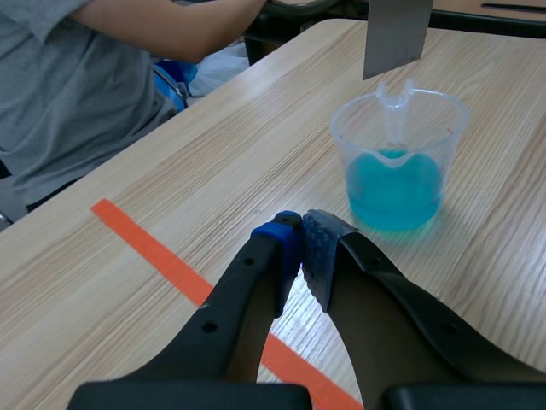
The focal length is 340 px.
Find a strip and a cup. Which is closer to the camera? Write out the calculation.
Strip: at (279, 358), depth ≈ 22.6 cm
Cup: at (397, 141), depth ≈ 30.0 cm
Compare the depths: 22.6 < 30.0
Answer: strip
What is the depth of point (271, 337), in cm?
23.6
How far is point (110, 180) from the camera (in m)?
0.40
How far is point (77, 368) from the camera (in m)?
0.24
